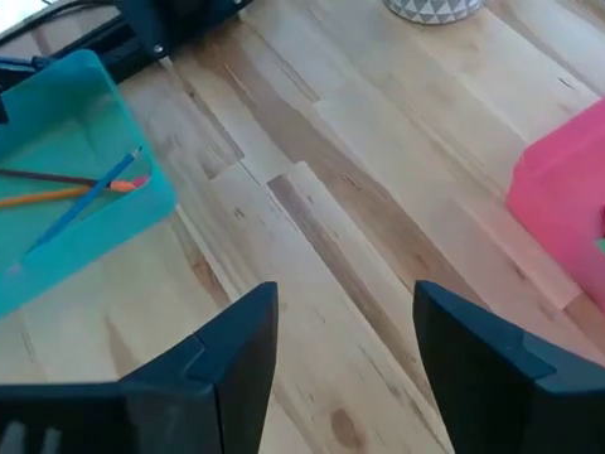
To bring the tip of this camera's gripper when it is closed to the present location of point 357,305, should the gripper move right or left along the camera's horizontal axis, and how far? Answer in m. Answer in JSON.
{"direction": "right", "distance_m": 0.034}

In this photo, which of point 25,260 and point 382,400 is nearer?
point 382,400

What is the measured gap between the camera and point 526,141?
0.384 metres

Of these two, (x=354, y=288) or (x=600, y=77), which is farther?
(x=600, y=77)

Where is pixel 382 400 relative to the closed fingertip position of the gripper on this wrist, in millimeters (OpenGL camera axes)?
(50, -119, -214)

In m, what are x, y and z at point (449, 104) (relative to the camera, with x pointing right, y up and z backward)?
(0.149, 0.125, -0.411)

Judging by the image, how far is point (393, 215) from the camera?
377 mm

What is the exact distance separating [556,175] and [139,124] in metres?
0.430

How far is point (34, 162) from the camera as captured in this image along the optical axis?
0.456 meters

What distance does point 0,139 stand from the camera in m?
0.444

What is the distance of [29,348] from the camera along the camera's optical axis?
15.04 inches

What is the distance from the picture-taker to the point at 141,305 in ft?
1.250

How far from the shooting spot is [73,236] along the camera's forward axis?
0.359 metres

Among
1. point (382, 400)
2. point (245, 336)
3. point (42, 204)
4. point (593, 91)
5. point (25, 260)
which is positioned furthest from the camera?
point (42, 204)

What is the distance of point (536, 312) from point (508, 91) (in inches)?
8.70

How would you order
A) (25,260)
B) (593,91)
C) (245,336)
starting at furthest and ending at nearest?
(593,91), (25,260), (245,336)

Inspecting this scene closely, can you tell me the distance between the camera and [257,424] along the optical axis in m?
0.083

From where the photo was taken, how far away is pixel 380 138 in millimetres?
408

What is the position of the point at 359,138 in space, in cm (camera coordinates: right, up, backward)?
(5.8, 8.9, -41.1)

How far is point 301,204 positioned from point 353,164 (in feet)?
0.213

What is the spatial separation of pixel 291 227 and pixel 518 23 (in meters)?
0.332

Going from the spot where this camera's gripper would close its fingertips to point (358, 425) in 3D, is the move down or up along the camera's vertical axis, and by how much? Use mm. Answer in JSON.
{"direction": "down", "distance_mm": 137}

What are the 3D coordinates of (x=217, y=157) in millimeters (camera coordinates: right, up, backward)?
(-88, 73, -428)

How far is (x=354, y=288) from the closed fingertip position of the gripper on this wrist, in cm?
25.4

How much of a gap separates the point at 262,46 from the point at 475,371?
0.470 m

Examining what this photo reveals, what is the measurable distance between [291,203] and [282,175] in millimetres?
32
